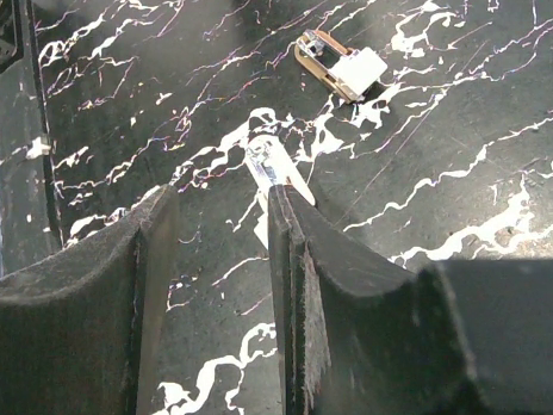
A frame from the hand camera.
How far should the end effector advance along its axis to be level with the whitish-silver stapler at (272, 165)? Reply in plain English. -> In the pointing direction, the distance still to close between the jaws and the whitish-silver stapler at (272, 165) is 4.1 in.
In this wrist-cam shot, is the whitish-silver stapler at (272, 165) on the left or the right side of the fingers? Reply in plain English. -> Measured against the claw, the whitish-silver stapler at (272, 165) lies right.
